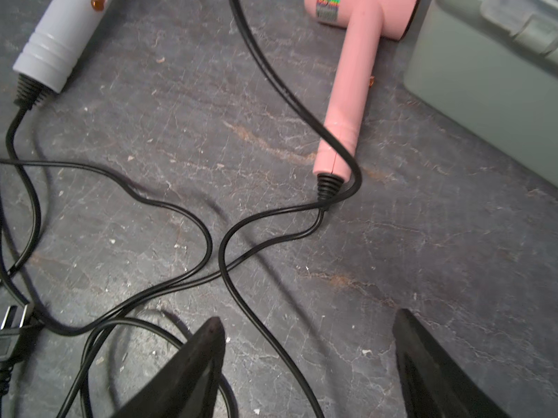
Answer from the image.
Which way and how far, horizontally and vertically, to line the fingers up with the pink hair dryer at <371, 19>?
Just 6.1 cm to the right and 13.4 cm up.
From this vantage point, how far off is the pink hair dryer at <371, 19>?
I'd estimate 22.2 cm.
